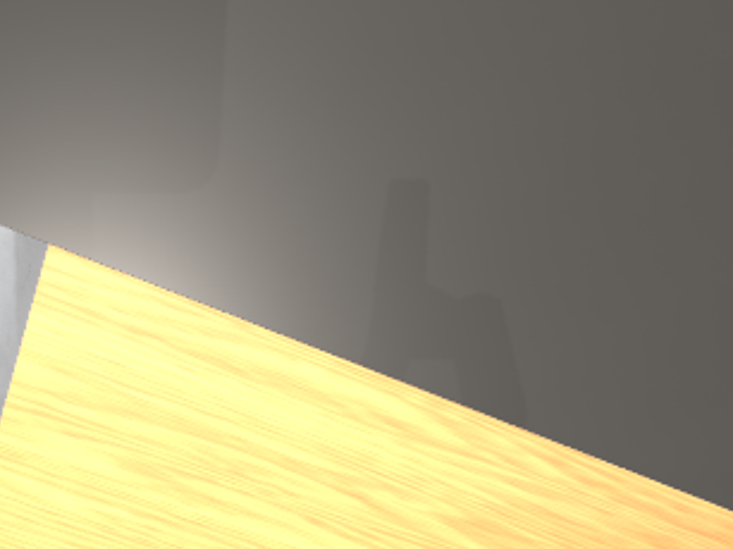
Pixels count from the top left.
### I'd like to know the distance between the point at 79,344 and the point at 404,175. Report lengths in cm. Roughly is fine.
96

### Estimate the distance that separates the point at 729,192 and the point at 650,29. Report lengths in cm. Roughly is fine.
6

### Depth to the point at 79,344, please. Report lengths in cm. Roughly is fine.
125

